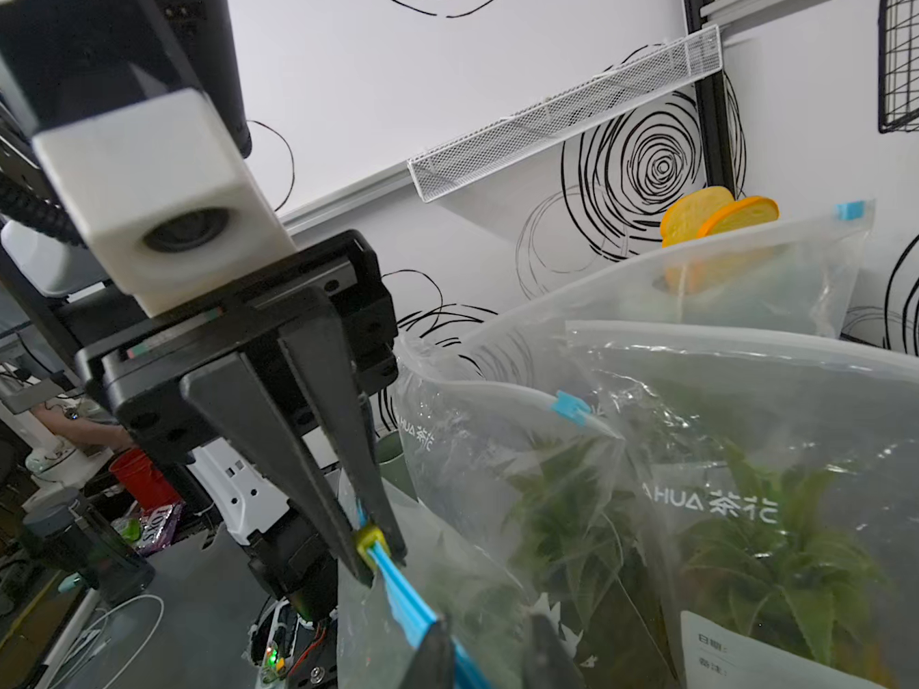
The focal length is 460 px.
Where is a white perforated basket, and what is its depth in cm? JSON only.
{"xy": [458, 163], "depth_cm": 65.5}
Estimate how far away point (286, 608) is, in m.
0.559
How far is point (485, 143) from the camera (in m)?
0.658
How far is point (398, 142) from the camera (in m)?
0.670
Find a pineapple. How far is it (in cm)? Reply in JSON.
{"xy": [782, 578], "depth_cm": 21.2}
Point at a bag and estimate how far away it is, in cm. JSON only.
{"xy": [905, 524], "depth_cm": 17.5}
